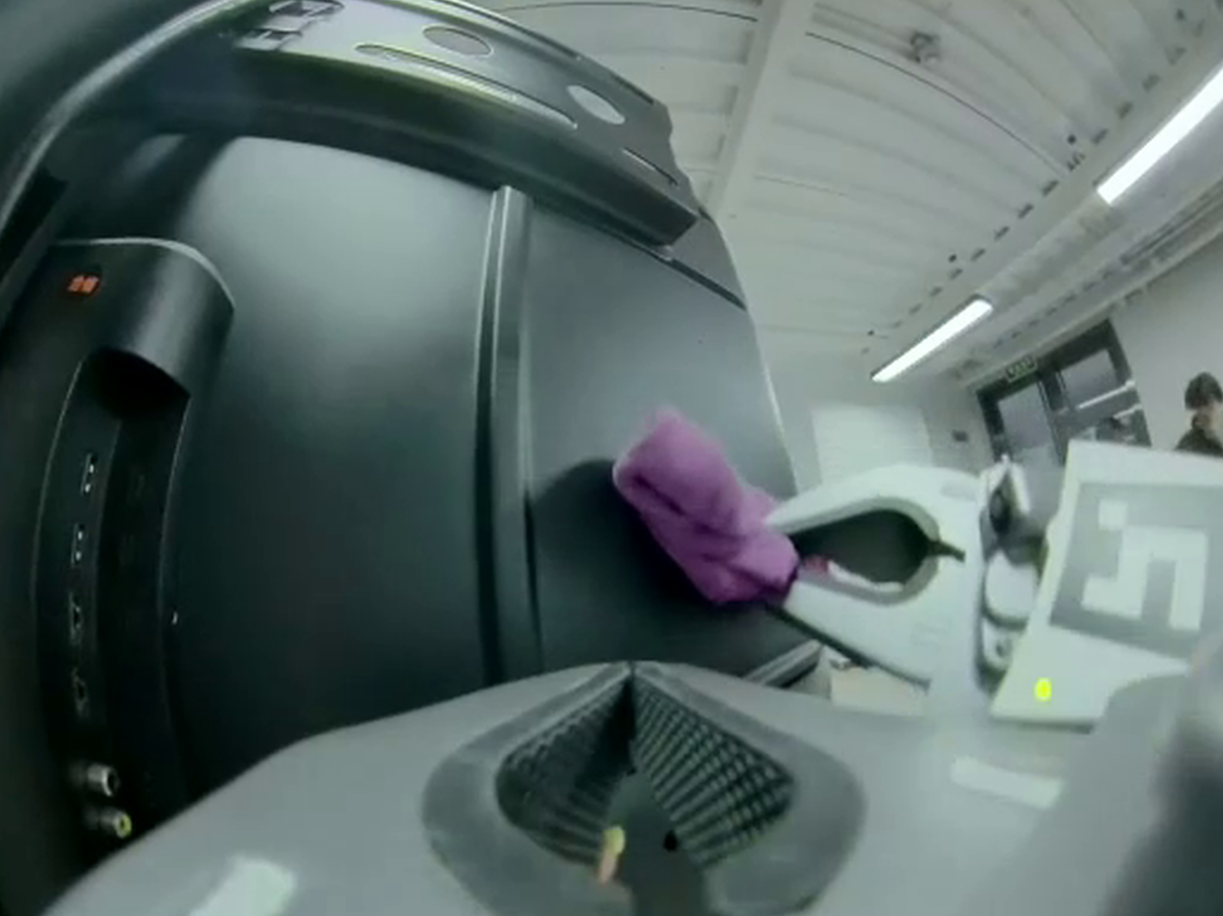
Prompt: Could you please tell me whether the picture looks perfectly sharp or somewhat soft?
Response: The picture looks somewhat soft and slightly blurry.

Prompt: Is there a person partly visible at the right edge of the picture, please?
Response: Yes, a person with dark hair is partly visible there.

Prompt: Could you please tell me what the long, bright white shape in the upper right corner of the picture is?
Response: It is a lit ceiling light.

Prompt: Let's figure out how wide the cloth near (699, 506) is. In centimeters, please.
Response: About 5.0 cm across.

